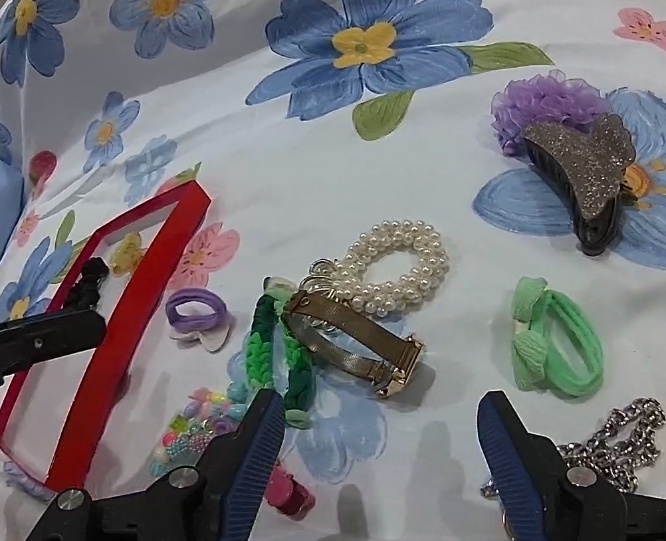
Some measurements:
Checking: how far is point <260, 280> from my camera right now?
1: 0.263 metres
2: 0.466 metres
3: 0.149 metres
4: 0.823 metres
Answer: 1
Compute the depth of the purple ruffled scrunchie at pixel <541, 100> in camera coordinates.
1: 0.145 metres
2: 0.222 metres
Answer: 2
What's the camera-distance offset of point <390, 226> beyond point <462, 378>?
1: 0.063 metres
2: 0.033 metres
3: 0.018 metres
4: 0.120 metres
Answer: 1
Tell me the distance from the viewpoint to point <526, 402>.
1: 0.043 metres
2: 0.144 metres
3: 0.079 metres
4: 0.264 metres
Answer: 2
